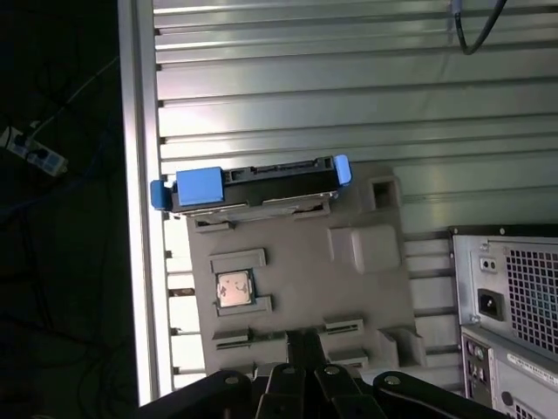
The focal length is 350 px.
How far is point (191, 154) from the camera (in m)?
0.362
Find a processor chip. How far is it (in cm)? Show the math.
Position in the image: (233, 284)
Edges: (217, 291), (251, 287)
Span in the image = sqrt((251 - 217)**2 + (291 - 287)**2) = 34 px
True span ~ 3.3 cm
Depth = focal length * true span / span in the image = 350 * 3.3 / 34 = 34.0 cm
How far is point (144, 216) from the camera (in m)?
0.359
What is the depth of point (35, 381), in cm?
114.2
